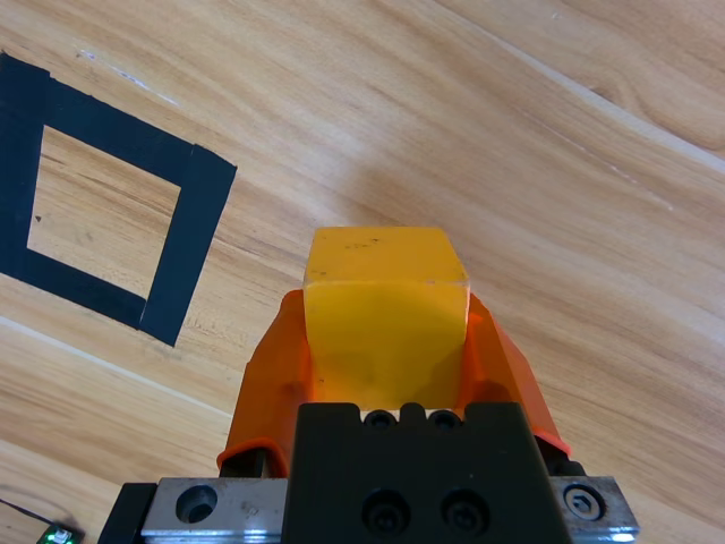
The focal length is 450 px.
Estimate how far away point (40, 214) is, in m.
0.205
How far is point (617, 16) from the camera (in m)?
0.153
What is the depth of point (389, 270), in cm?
11.7
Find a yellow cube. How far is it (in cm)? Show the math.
Location: (386, 288)
Edges: (306, 319), (466, 319)
Apparent size = 466 - 306 = 160 px
Real size ~ 4.2 cm
Distance = focal length * real size / apparent size = 450 * 4.2 / 160 = 11.8 cm
